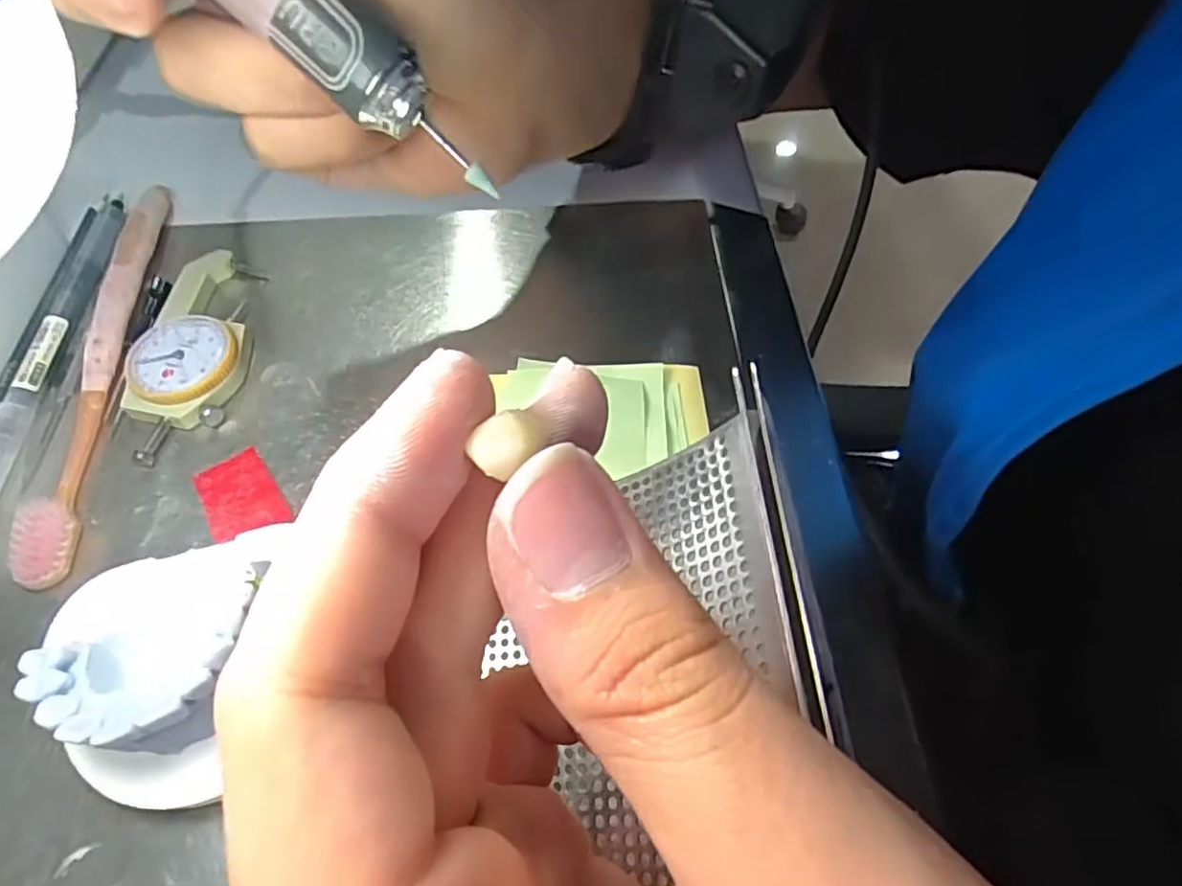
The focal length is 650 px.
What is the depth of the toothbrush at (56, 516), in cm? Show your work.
Opposite edges: (150, 188), (36, 591)
Physical size parallel to the image plane ≈ 15.3 cm
Apparent size = √((150 - 36)² + (591 - 188)²) = 419 px
Depth = focal length × physical size / apparent size = 650 × 15.3 / 419 = 23.7 cm
